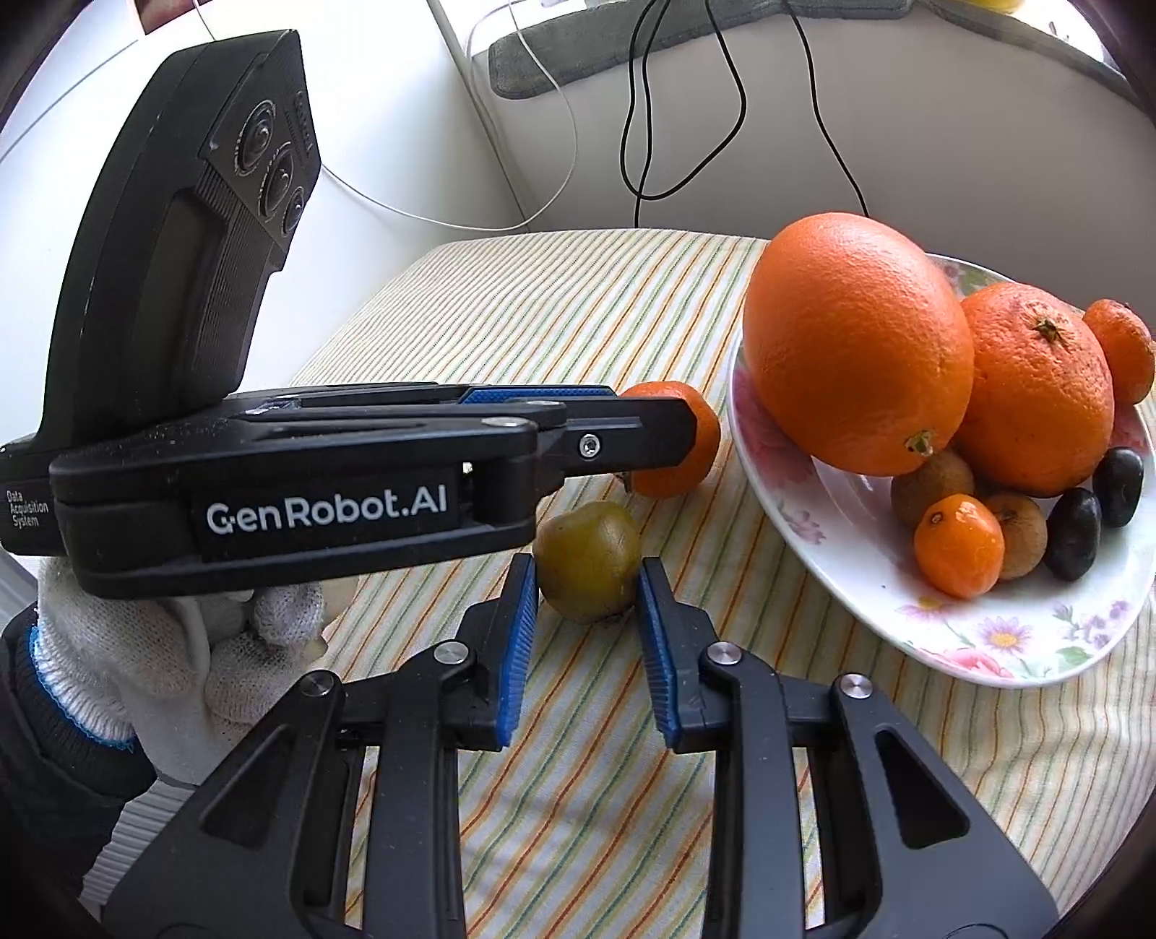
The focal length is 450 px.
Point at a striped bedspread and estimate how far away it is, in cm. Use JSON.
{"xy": [584, 826], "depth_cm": 8.7}
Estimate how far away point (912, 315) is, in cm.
7.0
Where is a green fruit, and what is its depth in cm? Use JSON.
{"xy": [587, 552], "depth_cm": 10.9}
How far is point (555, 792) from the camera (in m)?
0.095
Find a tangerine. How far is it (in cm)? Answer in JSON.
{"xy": [857, 340], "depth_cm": 7.7}
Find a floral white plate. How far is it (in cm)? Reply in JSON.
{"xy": [824, 513], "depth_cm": 10.3}
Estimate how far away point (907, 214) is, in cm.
26.3
